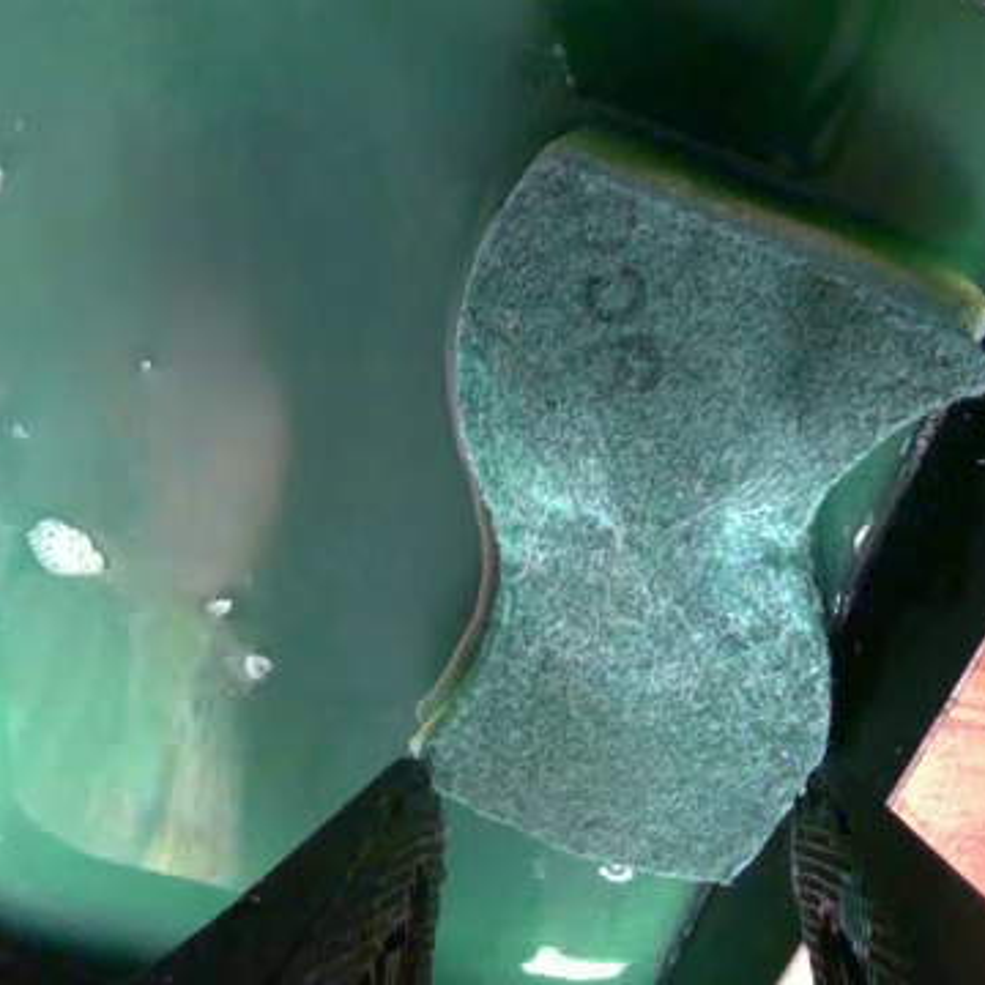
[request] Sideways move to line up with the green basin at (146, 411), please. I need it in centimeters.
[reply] Left: 8 cm.
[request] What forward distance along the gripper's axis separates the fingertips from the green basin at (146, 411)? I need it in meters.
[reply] 0.07 m.
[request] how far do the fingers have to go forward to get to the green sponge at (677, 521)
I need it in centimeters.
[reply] 4 cm.
